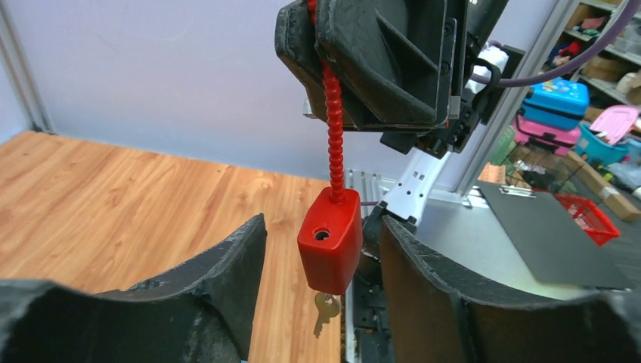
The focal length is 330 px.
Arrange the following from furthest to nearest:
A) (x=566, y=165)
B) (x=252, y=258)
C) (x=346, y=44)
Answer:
(x=566, y=165) → (x=252, y=258) → (x=346, y=44)

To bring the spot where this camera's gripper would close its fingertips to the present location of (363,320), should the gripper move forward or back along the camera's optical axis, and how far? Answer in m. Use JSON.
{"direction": "forward", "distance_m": 0.348}

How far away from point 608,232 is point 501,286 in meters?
2.437

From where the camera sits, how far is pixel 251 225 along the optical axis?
127 millimetres

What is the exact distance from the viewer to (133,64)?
0.673 m

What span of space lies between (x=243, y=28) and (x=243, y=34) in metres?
0.011

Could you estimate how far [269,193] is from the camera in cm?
69.5

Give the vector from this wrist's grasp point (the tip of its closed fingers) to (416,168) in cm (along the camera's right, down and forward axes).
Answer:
(13.5, -4.2, 33.5)

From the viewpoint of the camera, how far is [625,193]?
9.209ft

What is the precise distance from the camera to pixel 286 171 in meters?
0.819

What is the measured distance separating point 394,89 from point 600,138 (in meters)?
4.070

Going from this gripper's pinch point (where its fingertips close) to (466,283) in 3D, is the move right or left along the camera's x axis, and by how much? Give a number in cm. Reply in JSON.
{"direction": "right", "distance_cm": 3.5}

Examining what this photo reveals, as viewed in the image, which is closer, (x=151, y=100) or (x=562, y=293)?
(x=562, y=293)

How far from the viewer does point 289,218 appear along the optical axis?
64.5cm

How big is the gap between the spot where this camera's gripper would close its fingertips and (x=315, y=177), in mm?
680

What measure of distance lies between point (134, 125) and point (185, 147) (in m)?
0.120

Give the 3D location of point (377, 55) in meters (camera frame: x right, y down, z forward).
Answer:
(0.017, -0.044, 0.111)

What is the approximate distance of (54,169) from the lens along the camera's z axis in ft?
2.078

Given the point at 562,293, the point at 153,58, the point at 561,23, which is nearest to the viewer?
the point at 561,23

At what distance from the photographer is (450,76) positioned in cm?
14.4

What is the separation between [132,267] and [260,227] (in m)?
0.473

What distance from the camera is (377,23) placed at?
4.25 inches

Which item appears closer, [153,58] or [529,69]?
[529,69]

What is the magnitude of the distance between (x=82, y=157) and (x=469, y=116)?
2.442ft

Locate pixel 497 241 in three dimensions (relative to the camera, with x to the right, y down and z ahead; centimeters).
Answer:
(37.2, 12.4, 70.6)

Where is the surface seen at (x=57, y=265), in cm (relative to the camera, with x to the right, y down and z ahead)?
(-40.0, 11.9, 47.9)

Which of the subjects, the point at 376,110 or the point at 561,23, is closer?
the point at 376,110
